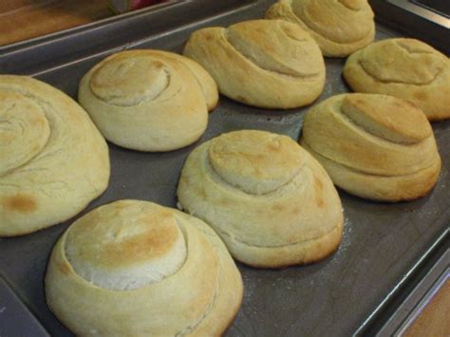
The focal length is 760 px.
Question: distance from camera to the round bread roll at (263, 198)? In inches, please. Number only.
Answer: 17

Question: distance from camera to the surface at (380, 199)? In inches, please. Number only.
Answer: 19

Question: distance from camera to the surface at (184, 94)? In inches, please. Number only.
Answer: 19

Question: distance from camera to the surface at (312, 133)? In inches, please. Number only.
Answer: 20

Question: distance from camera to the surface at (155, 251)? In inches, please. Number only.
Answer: 15

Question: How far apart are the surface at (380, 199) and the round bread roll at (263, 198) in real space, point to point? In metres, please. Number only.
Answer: 0.09

